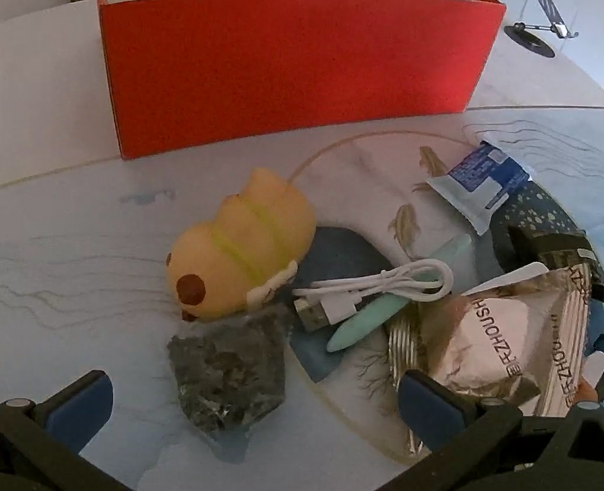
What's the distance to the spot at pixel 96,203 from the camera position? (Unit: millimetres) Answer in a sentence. From where the picture was taken, the spot at pixel 96,203 is about 235 millimetres away.
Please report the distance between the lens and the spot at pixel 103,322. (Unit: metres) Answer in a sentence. The spot at pixel 103,322 is at a depth of 0.19 metres.
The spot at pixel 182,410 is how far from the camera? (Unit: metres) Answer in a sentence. Looking through the camera, the spot at pixel 182,410 is about 0.17 metres away.
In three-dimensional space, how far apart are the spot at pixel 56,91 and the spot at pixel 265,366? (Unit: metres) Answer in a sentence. Measured point to point, the spot at pixel 56,91 and the spot at pixel 265,366 are 0.28 metres apart.
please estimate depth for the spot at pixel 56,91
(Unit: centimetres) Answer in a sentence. The range from the camera to the spot at pixel 56,91 is 30 centimetres.
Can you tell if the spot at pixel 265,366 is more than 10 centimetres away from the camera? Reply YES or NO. YES
